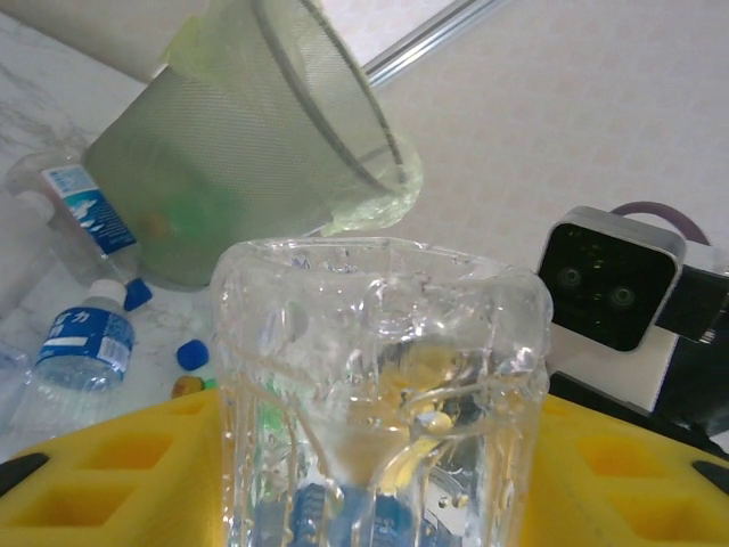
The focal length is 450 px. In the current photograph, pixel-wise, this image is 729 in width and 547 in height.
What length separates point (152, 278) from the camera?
49.5cm

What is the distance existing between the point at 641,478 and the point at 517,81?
820 millimetres

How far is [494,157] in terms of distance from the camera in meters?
0.775

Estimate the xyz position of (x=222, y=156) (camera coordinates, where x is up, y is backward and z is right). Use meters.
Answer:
(0.101, -0.391, -0.123)

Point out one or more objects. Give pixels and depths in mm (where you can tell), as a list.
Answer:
- clear bottle [376, 376]
- bin [251, 148]: 381 mm

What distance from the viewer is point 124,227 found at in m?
0.432

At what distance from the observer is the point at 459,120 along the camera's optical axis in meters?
0.805

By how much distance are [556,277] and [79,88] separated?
598mm

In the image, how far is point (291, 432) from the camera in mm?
70

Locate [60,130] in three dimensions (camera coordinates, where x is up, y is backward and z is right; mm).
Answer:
(154, -483, -331)

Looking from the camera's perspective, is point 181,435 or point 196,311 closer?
point 181,435

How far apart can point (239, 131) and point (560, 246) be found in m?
0.299

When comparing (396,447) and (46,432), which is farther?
(46,432)

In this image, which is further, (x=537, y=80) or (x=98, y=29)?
(x=537, y=80)

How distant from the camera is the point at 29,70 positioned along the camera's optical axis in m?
0.483

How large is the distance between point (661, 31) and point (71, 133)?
0.830 m

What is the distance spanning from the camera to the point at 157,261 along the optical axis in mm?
475

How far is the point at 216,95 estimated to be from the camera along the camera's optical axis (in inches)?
14.69
